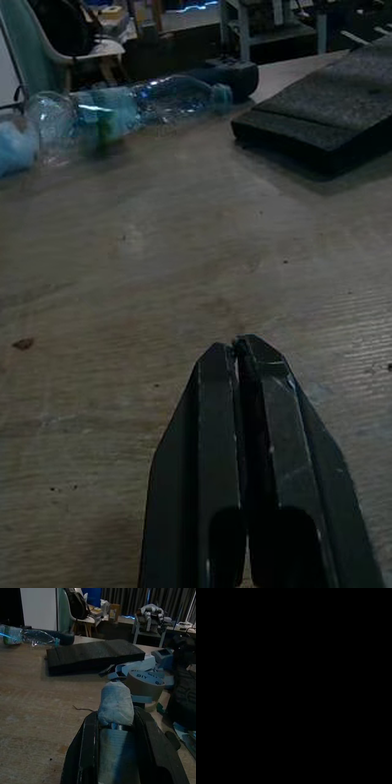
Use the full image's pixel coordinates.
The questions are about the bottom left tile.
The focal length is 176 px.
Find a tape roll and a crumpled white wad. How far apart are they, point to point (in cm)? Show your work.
Tape roll: pixel (144, 685), depth ≈ 30.5 cm
Crumpled white wad: pixel (115, 703), depth ≈ 9.7 cm
Gap across the image ≈ 6.6 cm
Depth gap = 30.5 - 9.7 = 20.8 cm
Total distance = √(gap across the image² + depth gap²) = √(6.6² + 20.8²) = 21.8 cm
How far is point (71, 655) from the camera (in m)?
0.423
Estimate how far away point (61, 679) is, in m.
0.380
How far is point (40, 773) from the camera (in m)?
0.190
